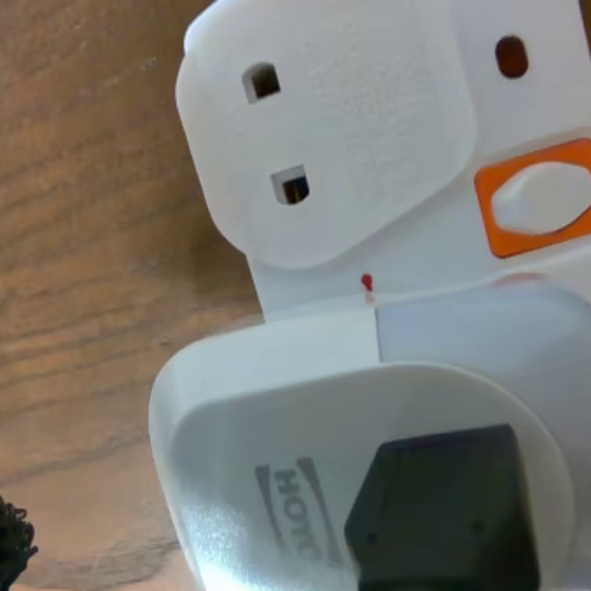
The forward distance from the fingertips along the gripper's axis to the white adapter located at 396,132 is 0.025 m.
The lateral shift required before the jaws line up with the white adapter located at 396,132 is 0.020 m to the right.
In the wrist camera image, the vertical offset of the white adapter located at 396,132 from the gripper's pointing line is 0.059 m up.
